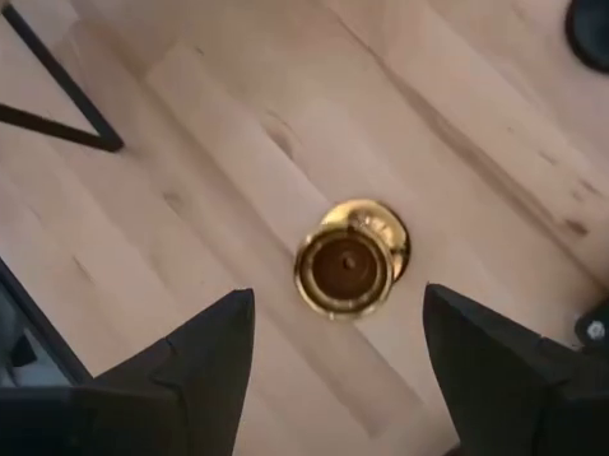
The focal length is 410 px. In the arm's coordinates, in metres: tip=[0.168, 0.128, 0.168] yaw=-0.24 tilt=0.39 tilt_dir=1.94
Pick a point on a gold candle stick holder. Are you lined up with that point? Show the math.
Gold candle stick holder: at (348, 259)
Going straight down, the gripper lands at: (380, 249)
Gap right in the image ~ -0.022 m
Gap up in the image ~ -0.008 m
Image right, in the arm's axes = (cos(yaw), sin(yaw)) = (cos(-0.24), sin(-0.24)) = (0.971, -0.238)
Image up, in the arm's axes = (-sin(yaw), cos(yaw)) = (0.238, 0.971)
Move = gap right * image right + gap up * image up = -0.022 * (0.971, -0.238) + (-0.008) * (0.238, 0.971) = (-0.023, -0.003) m
New position = tip + move = (0.168, 0.128) + (-0.023, -0.003) = (0.145, 0.125) m
Distance to move = sqrt((-0.023)**2 + (-0.003)**2) = 0.023 m
Lined up (within 0.02 m)? 0.023 >= 0.02, so no
